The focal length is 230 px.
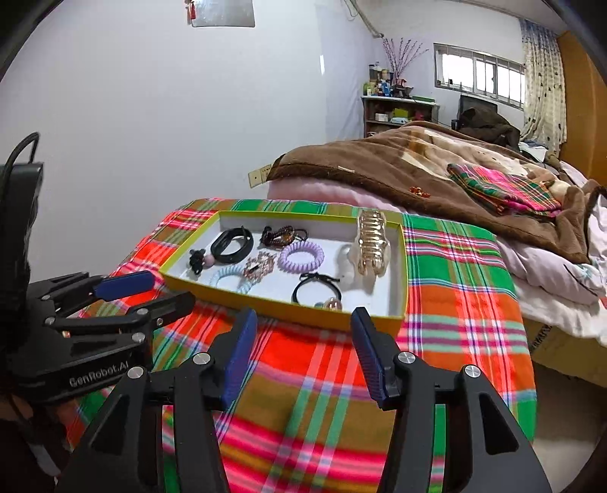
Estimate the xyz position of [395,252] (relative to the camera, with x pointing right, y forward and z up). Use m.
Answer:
(0.116, 0.275, 0.002)

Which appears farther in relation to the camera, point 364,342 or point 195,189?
point 195,189

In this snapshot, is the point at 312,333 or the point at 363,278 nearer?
the point at 312,333

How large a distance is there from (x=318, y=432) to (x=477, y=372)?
0.129 m

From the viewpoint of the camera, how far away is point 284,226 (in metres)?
0.324

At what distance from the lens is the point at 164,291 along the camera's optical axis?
0.869 feet

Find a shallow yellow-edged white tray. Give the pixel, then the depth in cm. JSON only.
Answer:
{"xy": [402, 266], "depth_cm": 23.4}

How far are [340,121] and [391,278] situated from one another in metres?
1.897

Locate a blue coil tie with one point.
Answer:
[227, 272]

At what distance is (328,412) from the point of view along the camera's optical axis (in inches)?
5.87

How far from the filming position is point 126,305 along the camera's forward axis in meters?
0.247

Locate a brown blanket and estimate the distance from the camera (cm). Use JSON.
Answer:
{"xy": [379, 171], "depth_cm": 52.0}

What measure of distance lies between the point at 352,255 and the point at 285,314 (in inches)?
4.55

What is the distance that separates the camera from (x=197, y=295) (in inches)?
9.64

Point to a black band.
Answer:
(231, 243)

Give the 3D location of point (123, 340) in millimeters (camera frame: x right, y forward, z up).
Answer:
(-82, 78, -40)

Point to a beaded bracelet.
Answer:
(281, 233)

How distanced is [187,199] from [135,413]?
3.610ft

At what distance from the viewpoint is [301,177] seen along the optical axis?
539 mm

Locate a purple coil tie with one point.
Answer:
[302,256]

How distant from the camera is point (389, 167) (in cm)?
54.0

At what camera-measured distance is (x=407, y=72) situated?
5.645 ft

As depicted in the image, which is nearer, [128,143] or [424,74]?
[128,143]
